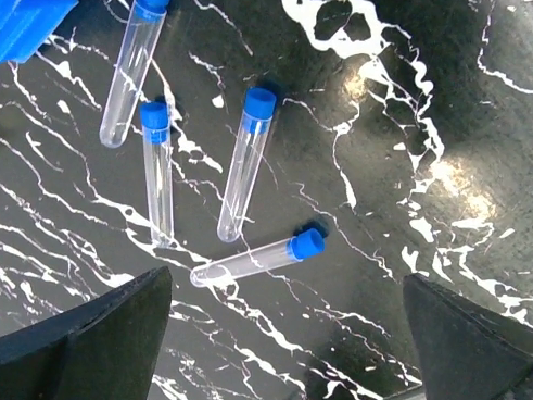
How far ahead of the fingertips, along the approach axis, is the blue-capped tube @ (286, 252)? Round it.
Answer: 5 centimeters
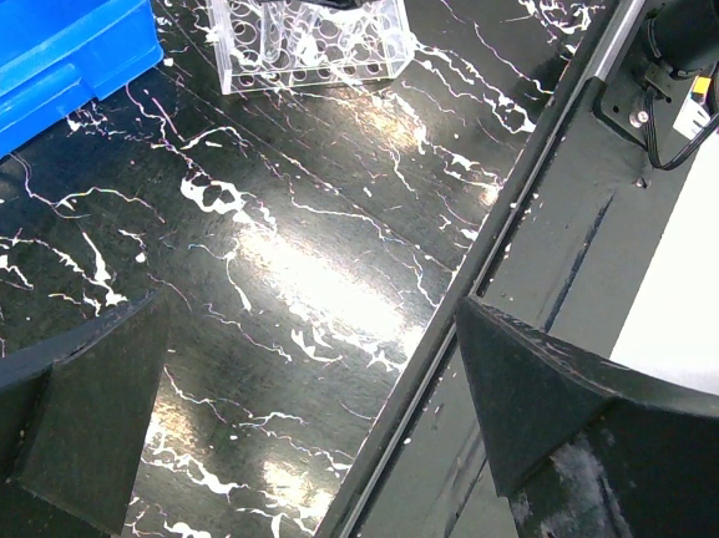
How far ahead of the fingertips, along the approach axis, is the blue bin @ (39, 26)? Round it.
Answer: 23 centimeters
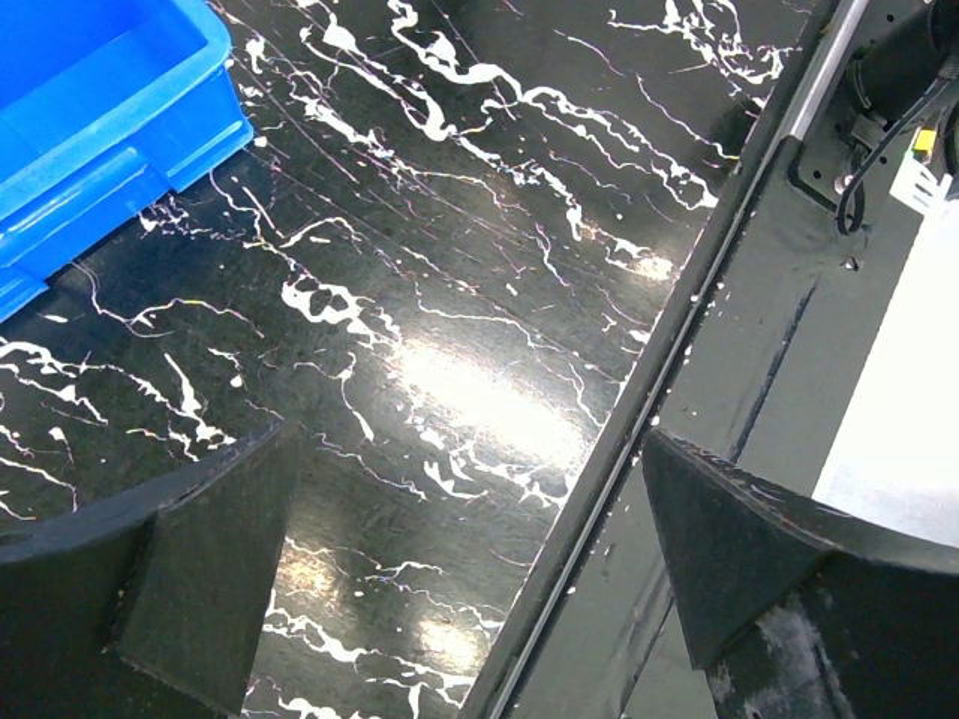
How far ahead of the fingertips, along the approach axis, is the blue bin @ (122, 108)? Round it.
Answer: 15 centimeters
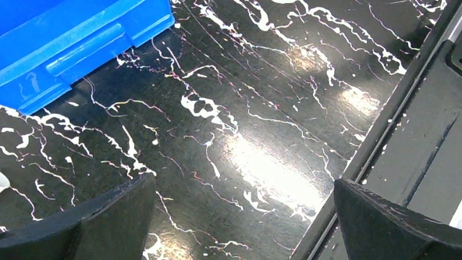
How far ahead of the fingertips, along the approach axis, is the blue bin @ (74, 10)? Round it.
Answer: 24 centimeters
